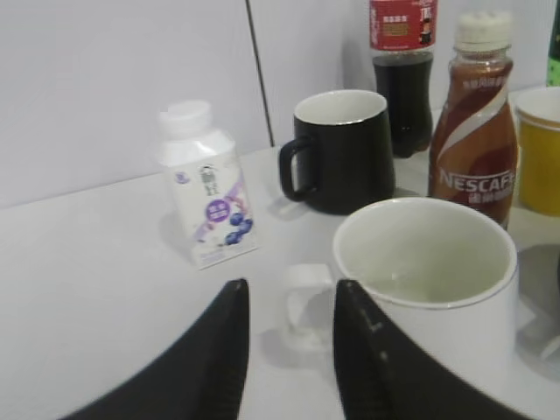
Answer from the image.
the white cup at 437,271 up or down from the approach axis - Down.
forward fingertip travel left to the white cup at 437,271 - 11 centimeters.
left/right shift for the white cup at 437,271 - Right: 8 centimeters.
